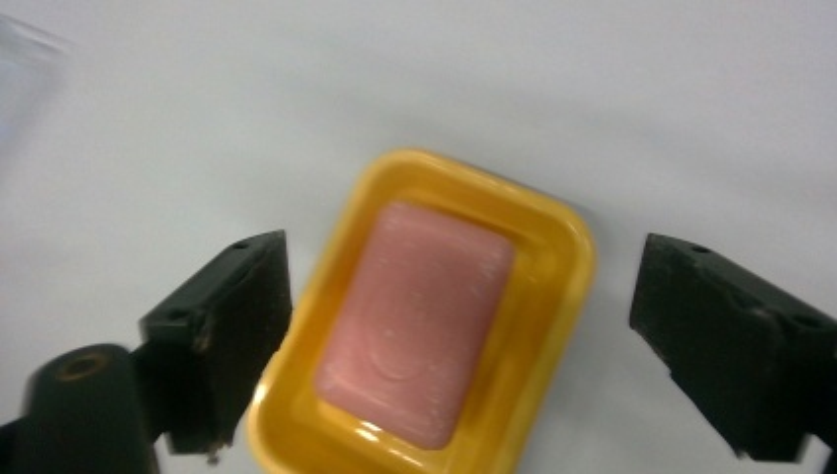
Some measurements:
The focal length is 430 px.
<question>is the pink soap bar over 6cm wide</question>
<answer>no</answer>
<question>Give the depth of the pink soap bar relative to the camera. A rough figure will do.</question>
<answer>15cm</answer>
